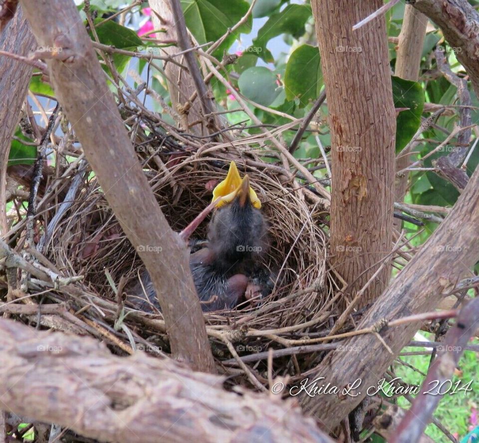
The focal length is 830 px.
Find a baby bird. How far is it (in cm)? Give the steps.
Location: (222, 248)
Endpoints: (150, 311), (255, 193)
Span in pixels = sqrt((255 - 150)^2 + (311 - 193)^2) = 158 px
Physical span: about 7.3 cm
Depth = focal length * physical span / span in pixels = 830 * 7.3 / 158 = 38.3 cm
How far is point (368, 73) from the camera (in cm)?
27.2
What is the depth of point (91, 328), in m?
0.280
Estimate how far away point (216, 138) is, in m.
0.392
